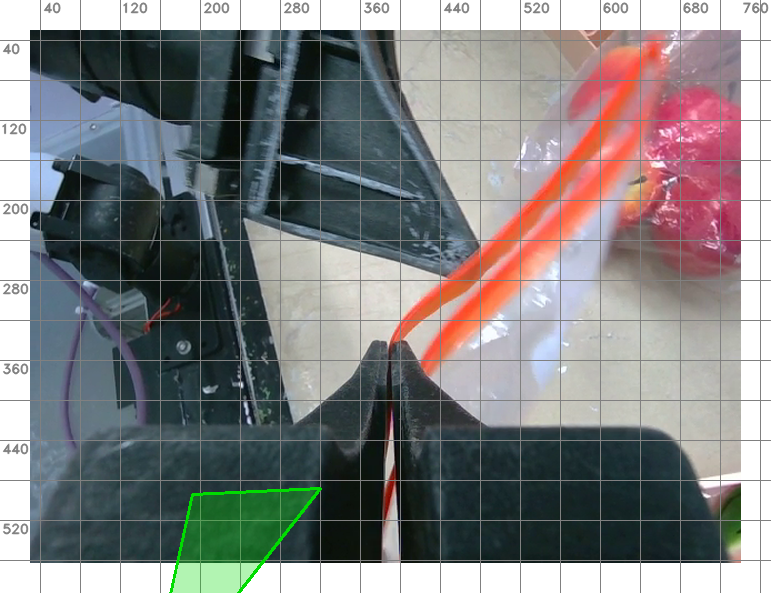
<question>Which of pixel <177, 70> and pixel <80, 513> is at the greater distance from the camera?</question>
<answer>pixel <177, 70></answer>
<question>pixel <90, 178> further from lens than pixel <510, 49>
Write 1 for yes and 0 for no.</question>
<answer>0</answer>
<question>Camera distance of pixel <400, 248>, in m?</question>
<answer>about 0.159 m</answer>
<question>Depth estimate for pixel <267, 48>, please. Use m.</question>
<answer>about 0.133 m</answer>
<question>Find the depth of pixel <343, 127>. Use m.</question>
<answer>about 0.147 m</answer>
